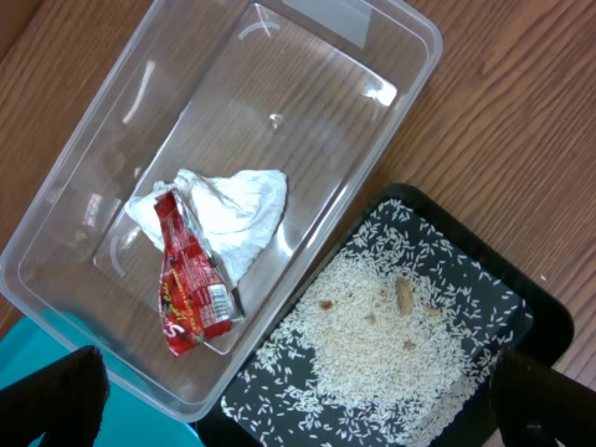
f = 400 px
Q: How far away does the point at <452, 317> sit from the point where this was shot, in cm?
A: 34.7 cm
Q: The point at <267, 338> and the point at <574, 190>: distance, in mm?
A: 295 mm
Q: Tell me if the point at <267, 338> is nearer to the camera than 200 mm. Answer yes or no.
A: No
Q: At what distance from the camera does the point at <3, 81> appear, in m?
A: 0.392 m
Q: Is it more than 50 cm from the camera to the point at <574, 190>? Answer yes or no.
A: No
